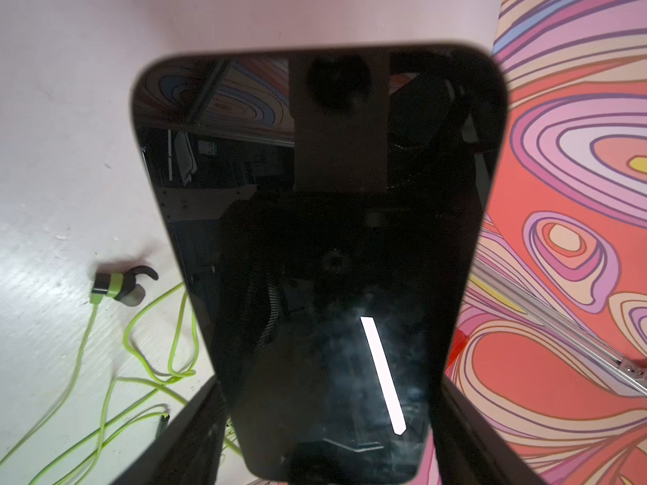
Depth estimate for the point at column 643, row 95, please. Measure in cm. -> The depth is 28.1 cm.
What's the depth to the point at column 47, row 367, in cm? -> 15.5 cm or so.
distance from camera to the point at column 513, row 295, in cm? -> Close to 71.0 cm.
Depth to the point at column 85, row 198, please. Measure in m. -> 0.124 m or so.
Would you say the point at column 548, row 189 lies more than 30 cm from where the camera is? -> Yep.
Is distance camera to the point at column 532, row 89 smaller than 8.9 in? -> Nope.
